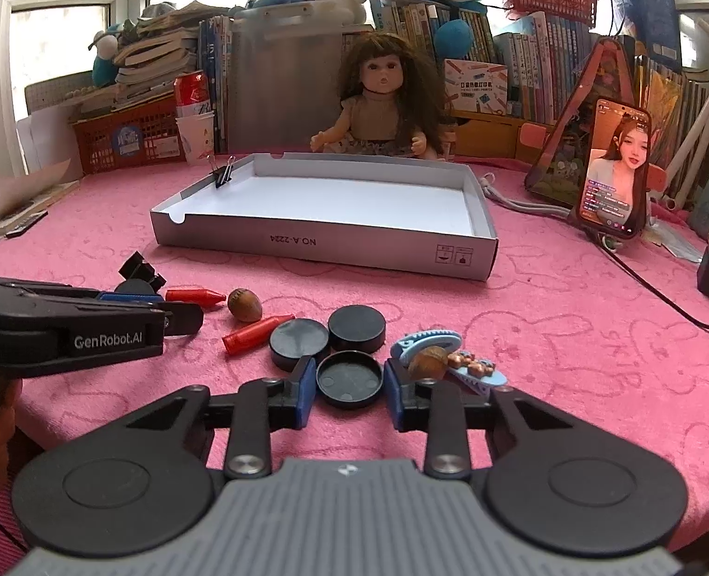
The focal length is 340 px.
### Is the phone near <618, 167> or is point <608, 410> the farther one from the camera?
phone near <618, 167>

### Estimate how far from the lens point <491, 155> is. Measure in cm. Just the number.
57.2

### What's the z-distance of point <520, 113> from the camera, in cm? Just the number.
53.0

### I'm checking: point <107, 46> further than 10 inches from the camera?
yes

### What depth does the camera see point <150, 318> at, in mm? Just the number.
123

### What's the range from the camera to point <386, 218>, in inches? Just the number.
13.6

